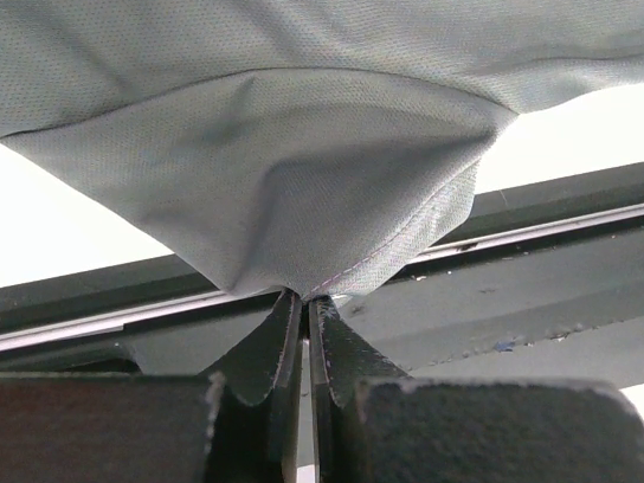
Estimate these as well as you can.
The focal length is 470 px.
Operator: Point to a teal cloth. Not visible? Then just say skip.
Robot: skip
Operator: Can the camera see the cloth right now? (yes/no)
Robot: Yes.
